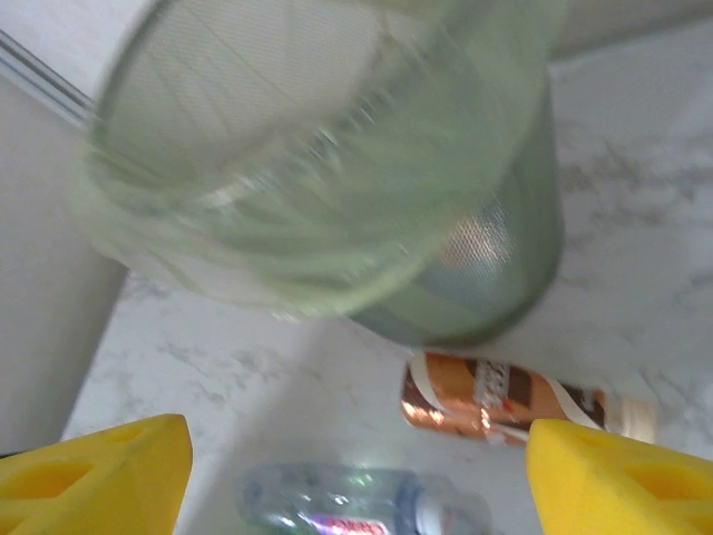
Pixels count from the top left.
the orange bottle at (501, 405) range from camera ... 296 millimeters
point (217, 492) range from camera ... 442 millimeters
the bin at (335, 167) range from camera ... 151 millimeters
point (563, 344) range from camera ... 344 millimeters
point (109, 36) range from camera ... 584 millimeters
